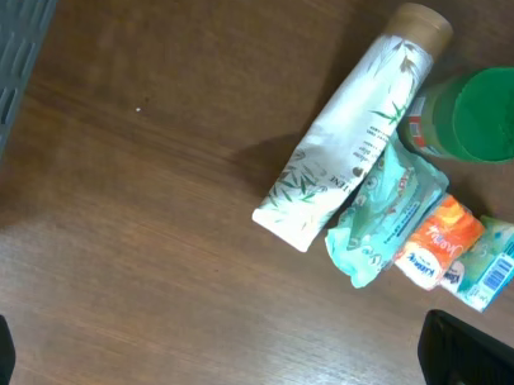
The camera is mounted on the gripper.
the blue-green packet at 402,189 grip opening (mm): 57
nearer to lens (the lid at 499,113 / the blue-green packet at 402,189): lid
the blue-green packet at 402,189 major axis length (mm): 118
